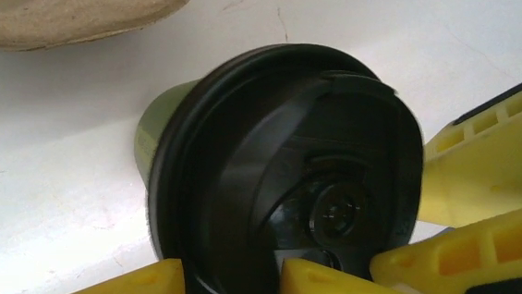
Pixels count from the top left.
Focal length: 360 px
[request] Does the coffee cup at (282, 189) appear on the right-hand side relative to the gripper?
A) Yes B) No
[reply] A
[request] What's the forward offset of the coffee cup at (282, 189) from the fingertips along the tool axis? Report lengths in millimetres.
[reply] 6 millimetres
